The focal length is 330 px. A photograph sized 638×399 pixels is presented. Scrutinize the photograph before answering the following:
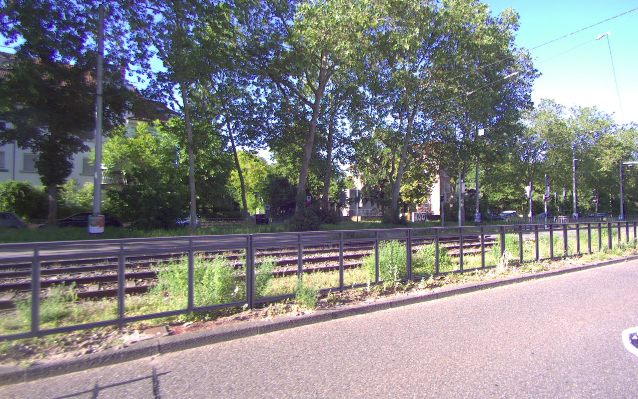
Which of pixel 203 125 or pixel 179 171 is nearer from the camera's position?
pixel 203 125

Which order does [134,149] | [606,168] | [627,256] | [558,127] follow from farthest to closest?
1. [606,168]
2. [558,127]
3. [134,149]
4. [627,256]

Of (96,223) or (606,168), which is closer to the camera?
(96,223)

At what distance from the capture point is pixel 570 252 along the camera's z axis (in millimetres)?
8784

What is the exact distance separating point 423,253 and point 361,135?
29016 millimetres

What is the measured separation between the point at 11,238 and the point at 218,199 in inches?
864

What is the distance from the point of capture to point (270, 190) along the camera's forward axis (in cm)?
5444

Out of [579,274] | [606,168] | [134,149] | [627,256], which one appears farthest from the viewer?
[606,168]

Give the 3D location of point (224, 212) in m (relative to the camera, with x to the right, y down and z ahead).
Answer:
(-10.65, 1.09, 36.02)

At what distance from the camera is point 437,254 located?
24.1 ft

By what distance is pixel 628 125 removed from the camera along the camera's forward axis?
62.8 metres

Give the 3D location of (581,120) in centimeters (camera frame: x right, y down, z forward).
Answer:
(4151, -1244, 5233)

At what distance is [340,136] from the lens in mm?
29576

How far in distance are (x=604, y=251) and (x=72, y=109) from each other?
90.0ft

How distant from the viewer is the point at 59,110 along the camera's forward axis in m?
19.5

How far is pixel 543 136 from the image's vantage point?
4492cm

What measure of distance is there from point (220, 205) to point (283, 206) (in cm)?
1432

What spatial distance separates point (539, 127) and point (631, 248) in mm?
40452

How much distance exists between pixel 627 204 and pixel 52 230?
275ft

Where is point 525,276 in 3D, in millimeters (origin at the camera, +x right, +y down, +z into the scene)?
(4091, 1446, 6572)

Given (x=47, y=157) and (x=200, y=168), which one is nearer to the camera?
(x=47, y=157)

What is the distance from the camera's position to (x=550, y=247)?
28.1ft

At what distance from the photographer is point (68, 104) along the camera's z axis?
20614mm
